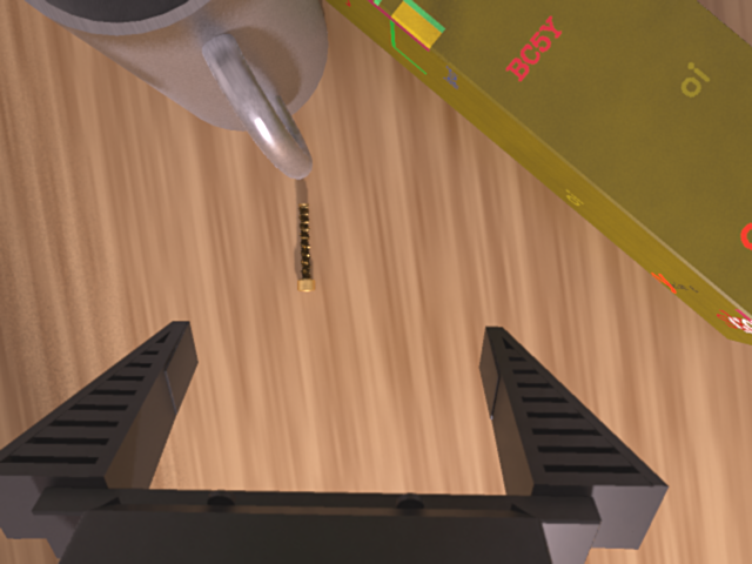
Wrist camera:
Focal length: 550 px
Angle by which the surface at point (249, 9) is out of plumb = 0°
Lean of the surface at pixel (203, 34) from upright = 0°
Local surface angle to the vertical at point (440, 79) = 0°
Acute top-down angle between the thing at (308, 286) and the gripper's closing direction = 87°
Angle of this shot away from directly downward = 4°
